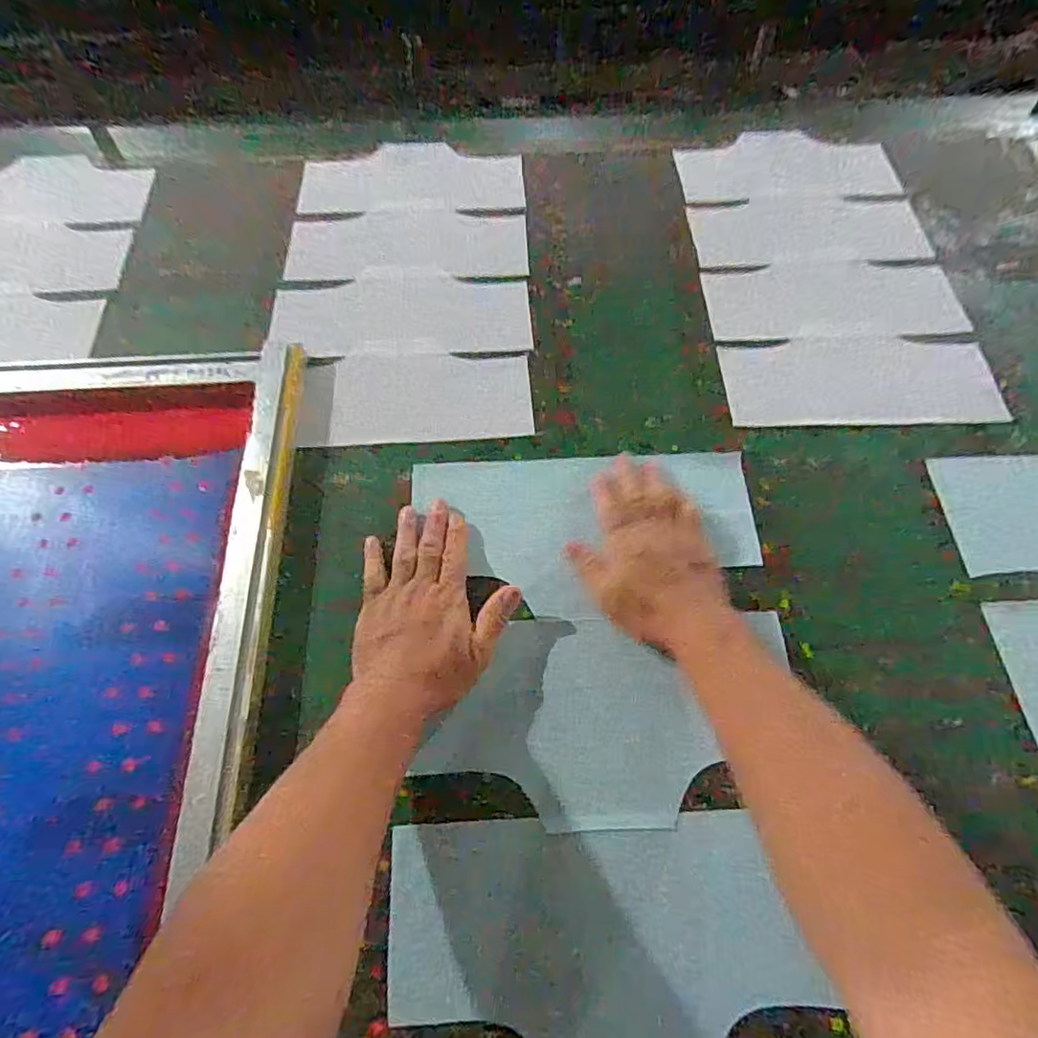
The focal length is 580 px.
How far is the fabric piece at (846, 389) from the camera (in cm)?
64.2
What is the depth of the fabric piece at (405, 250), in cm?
73.2
